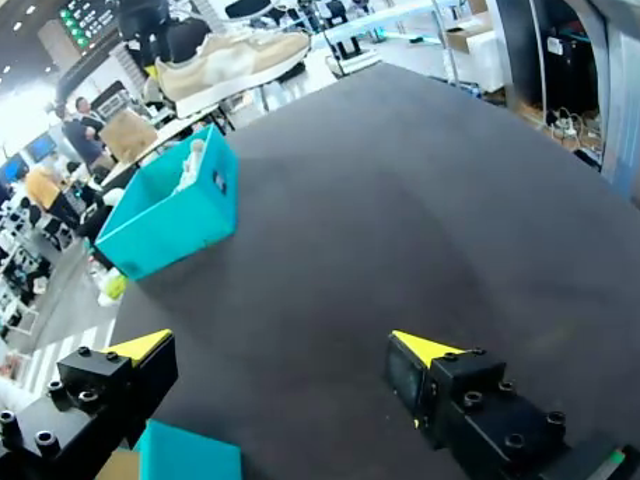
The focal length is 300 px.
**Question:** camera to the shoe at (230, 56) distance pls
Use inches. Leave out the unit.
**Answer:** 16.0

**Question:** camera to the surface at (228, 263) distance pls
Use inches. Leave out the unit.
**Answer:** 20.7

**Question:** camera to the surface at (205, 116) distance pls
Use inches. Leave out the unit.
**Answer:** 75.3

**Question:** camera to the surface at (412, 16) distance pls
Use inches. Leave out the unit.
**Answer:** 73.3

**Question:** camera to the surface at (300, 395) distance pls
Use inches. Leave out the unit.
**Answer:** 12.3

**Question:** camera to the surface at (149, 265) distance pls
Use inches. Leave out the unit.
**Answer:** 23.1

